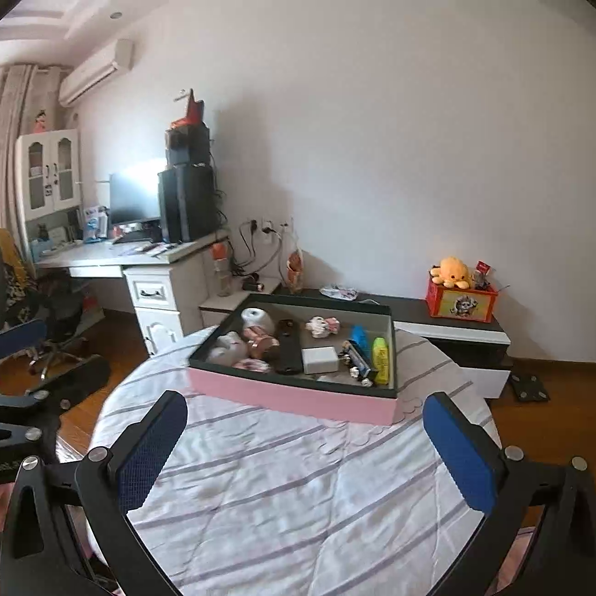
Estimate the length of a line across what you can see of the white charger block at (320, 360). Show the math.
Real size ~ 5.2 cm
Edge pixels: (302, 362), (339, 358)
Size in pixels = sqrt((339 - 302)**2 + (362 - 358)**2) = 37 px
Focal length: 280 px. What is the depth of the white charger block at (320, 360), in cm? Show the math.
Depth = focal length * real size / size in pixels = 280 * 5.2 / 37 = 39.4 cm
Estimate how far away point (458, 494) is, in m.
0.212
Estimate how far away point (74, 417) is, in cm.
105.4
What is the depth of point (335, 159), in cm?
117.1
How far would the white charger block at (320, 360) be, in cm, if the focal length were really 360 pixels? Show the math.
Depth = focal length * real size / size in pixels = 360 * 5.2 / 37 = 50.6 cm
